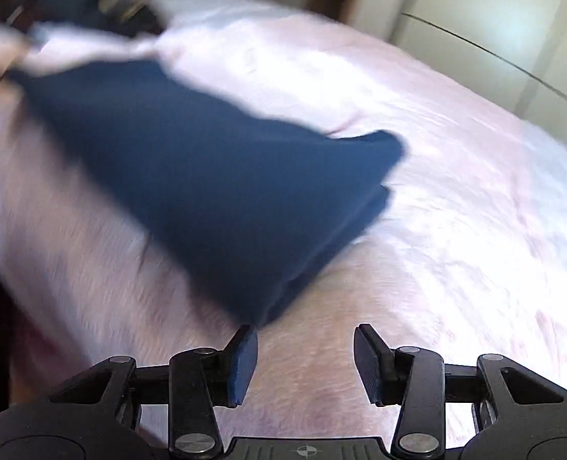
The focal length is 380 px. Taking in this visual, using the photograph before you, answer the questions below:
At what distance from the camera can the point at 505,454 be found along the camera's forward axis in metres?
0.04

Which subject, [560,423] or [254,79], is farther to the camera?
[254,79]

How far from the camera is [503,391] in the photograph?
65 millimetres

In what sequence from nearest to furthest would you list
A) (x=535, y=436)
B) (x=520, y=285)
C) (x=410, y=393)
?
(x=535, y=436), (x=410, y=393), (x=520, y=285)

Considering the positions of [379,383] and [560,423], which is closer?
[560,423]

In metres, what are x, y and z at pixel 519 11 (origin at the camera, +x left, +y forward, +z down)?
(-1.394, 1.695, -1.354)

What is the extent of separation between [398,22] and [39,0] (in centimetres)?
232.0

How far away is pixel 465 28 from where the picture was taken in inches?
76.94

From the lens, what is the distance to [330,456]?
5.2cm

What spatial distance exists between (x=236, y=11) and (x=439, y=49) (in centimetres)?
170.7

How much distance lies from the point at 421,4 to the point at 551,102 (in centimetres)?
103.8

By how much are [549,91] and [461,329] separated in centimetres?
236.8

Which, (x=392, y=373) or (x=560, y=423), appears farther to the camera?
(x=392, y=373)

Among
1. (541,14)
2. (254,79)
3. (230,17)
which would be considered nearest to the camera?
(254,79)

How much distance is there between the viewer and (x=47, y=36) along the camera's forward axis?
0.43 meters

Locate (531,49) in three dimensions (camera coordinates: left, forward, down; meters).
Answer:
(-1.479, 1.764, -1.125)

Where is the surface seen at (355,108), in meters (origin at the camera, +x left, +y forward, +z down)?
(-0.112, 0.571, -0.192)

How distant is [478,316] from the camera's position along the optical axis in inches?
9.32

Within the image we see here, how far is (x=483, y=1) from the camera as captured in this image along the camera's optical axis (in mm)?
1799

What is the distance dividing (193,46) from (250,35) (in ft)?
0.70

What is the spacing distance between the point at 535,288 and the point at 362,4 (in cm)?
249.8

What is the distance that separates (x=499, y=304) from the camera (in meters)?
0.26

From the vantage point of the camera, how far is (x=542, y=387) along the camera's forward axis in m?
0.06
